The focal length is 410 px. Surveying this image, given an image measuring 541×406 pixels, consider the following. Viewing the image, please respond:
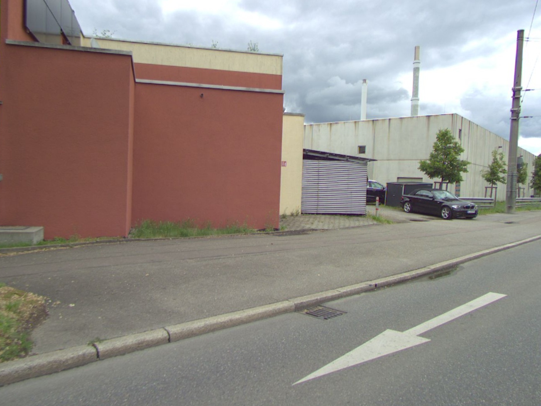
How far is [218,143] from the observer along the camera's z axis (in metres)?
11.7

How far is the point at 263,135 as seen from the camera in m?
12.1

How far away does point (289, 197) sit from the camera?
637 inches

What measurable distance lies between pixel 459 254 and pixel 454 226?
21.9 ft

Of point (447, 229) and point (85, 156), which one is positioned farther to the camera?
point (447, 229)

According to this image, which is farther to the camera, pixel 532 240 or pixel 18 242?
pixel 532 240

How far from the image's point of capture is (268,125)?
1212cm

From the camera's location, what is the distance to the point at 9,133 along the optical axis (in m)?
7.98

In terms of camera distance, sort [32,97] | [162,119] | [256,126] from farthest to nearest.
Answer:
[256,126], [162,119], [32,97]

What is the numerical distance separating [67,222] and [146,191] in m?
3.05

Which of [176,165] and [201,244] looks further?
[176,165]

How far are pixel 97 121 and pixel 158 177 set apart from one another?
3100 millimetres

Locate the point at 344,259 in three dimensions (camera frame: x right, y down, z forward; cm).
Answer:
(146, 108, 845)

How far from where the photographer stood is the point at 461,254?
33.8 feet

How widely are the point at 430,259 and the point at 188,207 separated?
20.6ft

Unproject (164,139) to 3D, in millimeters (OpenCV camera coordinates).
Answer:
(-2970, -1722, 11282)

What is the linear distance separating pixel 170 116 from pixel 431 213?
53.0ft

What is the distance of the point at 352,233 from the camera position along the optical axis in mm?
12511

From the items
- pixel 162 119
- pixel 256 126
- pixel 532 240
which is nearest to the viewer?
pixel 162 119

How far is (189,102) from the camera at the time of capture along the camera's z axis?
11422mm

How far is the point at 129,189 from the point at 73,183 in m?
1.42

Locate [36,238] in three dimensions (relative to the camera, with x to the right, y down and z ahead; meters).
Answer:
(-4.55, 0.67, 7.61)

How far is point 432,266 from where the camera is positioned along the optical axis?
8713 millimetres
